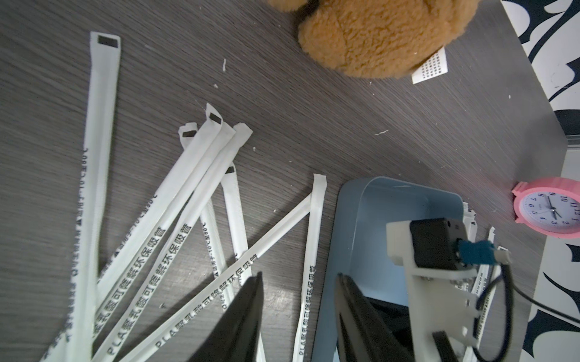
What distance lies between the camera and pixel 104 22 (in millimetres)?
133

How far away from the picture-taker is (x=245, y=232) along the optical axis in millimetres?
179

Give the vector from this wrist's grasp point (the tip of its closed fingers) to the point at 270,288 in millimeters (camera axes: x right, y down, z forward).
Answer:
(-23, 53, 102)

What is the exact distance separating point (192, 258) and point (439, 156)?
0.346m

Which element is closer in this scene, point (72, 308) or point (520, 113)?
point (72, 308)

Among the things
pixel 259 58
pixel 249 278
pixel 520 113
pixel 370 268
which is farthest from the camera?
pixel 520 113

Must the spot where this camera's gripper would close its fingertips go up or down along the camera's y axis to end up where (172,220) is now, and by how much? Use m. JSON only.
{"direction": "up", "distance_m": 0.020}

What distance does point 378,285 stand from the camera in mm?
255

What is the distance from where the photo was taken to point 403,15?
0.477 feet

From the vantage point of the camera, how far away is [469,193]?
1.150 ft

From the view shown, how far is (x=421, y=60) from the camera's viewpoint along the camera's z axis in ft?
0.555

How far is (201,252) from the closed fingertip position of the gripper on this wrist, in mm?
106

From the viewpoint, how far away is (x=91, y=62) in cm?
13.1

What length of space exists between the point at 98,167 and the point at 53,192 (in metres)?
0.029

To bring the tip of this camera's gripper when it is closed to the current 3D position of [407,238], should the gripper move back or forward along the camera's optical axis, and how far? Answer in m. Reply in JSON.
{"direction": "forward", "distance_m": 0.051}

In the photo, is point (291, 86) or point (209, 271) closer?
point (209, 271)

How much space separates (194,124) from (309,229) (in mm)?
138

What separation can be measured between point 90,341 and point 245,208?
127 millimetres

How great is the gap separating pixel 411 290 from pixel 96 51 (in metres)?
0.266

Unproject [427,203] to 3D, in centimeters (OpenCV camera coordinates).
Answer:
(19.3, 3.8, 29.1)

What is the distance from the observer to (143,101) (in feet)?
0.474

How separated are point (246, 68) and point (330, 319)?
0.788ft

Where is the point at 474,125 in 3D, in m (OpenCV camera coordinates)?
(0.310, -0.080, 0.346)

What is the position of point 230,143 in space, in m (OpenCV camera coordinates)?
(-0.051, -0.024, 0.163)

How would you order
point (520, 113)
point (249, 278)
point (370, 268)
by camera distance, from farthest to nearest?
1. point (520, 113)
2. point (370, 268)
3. point (249, 278)

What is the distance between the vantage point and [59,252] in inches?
5.12

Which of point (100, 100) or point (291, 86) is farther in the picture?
point (291, 86)
